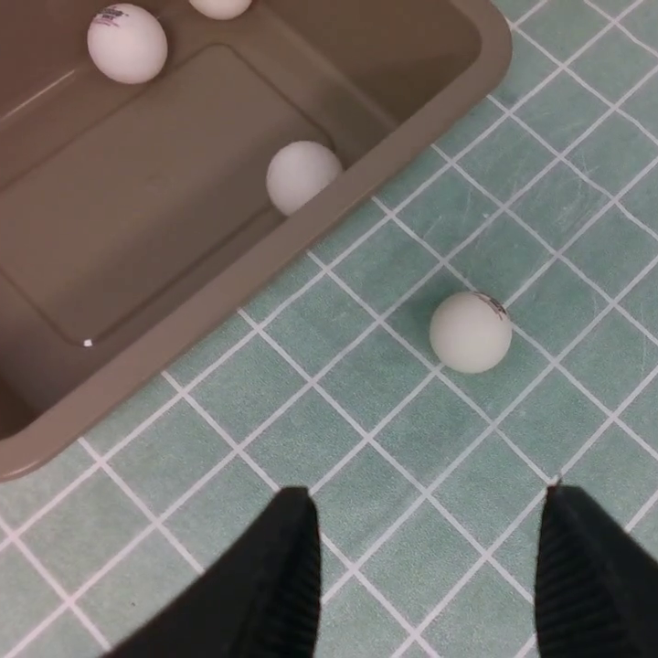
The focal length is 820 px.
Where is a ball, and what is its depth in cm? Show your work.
Location: (469, 321)
Edge pixels: (430, 322), (510, 342)
Size in pixels = √((510 - 430)² + (342 - 322)²) = 82 px
True size ≈ 3.8 cm
Depth = focal length × true size / size in pixels = 820 × 3.8 / 82 = 38.0 cm
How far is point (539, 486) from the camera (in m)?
0.392
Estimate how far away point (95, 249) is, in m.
0.410
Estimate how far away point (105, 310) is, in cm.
39.9
